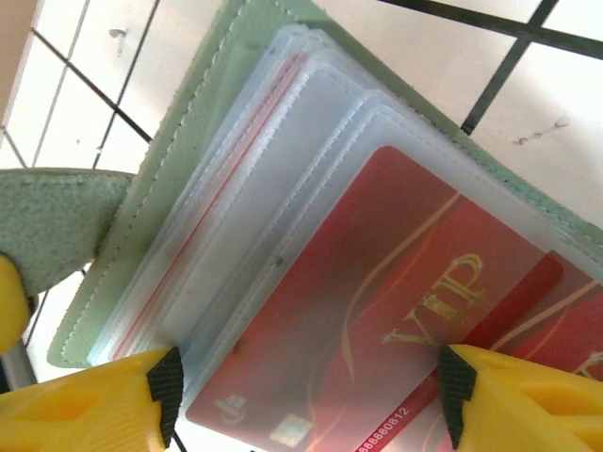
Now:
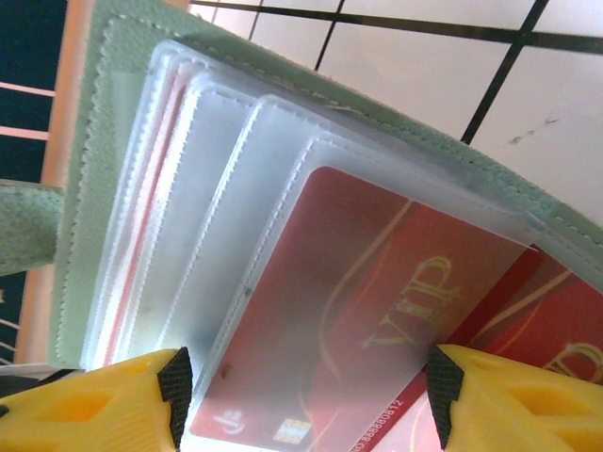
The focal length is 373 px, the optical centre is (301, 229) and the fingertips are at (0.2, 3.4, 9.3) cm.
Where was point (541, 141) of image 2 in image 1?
[549, 145]
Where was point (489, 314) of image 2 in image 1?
[512, 322]
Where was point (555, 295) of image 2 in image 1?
[579, 306]
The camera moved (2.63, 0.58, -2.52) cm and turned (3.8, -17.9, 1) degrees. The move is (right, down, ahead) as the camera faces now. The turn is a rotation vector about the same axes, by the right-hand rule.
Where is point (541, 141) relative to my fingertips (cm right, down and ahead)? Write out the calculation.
Same point in image 1: (549, 145)
Lens distortion: small
Corrected for the turn = (549, 145) rotated by (-3.8, 17.9, -1) degrees = (761, 141)
Parallax in x = 761 − 541 = 220 px
Pixels from centre = 761 − 301 = 460 px
Depth = (focal length × move right − pixels from centre × move ahead) ÷ parallax = (373 × 2.63 − 460 × (-2.52)) ÷ 220 = (980.99 − (-1159.2)) ÷ 220 = 2140.19 ÷ 220 = 9.7 cm
Right of the camera = (x − centre x) × depth ÷ focal length = (541 − 301) × 9.7 ÷ 373 = 6.2 cm
Down from the camera = (y − centre y) × depth ÷ focal length = (141 − 229) × 9.7 ÷ 373 = -2.3 cm
Offset = (right, down, depth) − fingertips = (6.2, -2.3, 9.7) − (0.2, 3.4, 9.3) = (6.0, -5.7, 0.4) cm
Between the fingers? no
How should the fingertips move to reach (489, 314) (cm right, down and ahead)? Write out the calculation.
Same point in image 1: (512, 322)
Lens distortion: small
Corrected for the turn = (512, 322) rotated by (-3.8, 17.9, -1) degrees = (718, 374)
Parallax in x = 718 − 489 = 229 px
Pixels from centre = 718 − 301 = 417 px
Depth = (focal length × move right − pixels from centre × move ahead) ÷ parallax = (373 × 2.63 − 417 × (-2.52)) ÷ 229 = (980.99 − (-1050.84)) ÷ 229 = 2031.83 ÷ 229 = 8.9 cm
Right of the camera = (x − centre x) × depth ÷ focal length = (489 − 301) × 8.9 ÷ 373 = 4.5 cm
Down from the camera = (y − centre y) × depth ÷ focal length = (314 − 229) × 8.9 ÷ 373 = 2.0 cm
Offset = (right, down, depth) − fingertips = (4.5, 2.0, 8.9) − (0.2, 3.4, 9.3) = (4.3, -1.4, -0.4) cm
Between the fingers? maybe
